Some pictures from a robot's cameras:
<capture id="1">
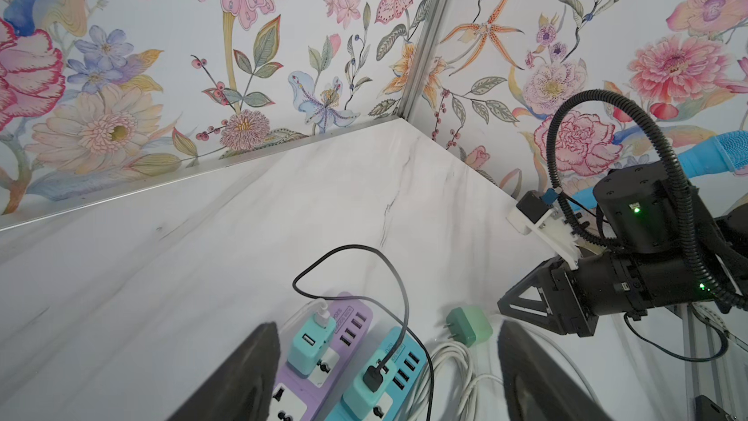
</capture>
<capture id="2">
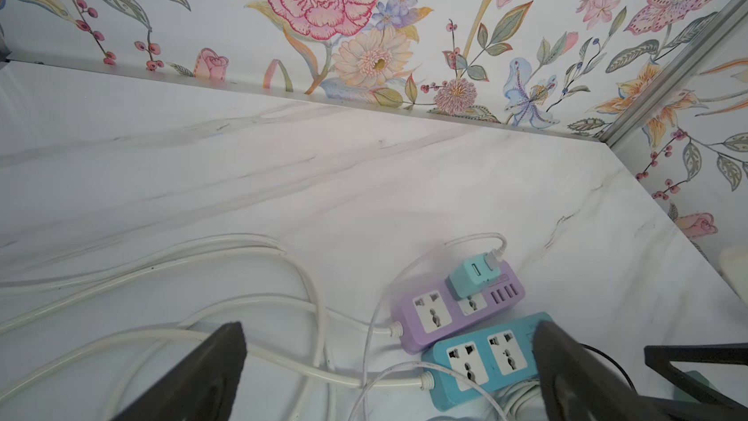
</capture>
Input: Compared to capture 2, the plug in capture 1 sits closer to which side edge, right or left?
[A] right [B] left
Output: B
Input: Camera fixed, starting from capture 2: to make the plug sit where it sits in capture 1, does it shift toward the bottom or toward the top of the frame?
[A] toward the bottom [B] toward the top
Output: A
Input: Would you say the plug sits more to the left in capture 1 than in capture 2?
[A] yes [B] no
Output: A
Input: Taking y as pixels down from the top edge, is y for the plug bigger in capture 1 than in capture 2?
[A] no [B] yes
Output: B
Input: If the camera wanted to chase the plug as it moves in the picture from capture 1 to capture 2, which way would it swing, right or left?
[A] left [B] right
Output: B
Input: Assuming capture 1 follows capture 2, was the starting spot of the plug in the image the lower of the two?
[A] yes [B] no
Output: B
